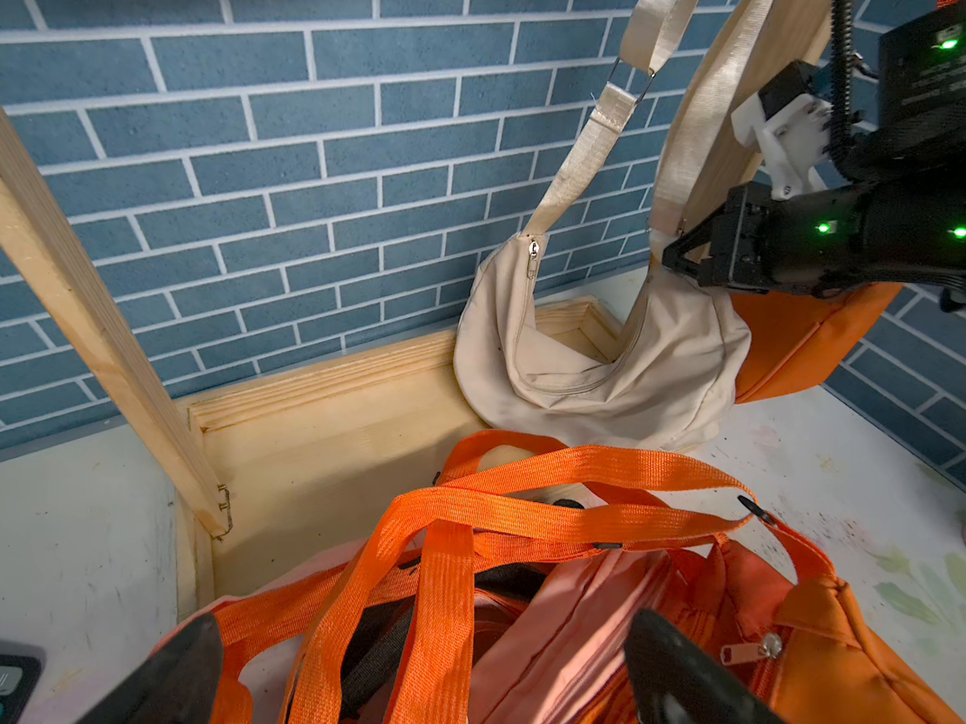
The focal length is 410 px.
How far are the fingers' ends from the orange bag at (796, 339)? -> 40.4 centimeters
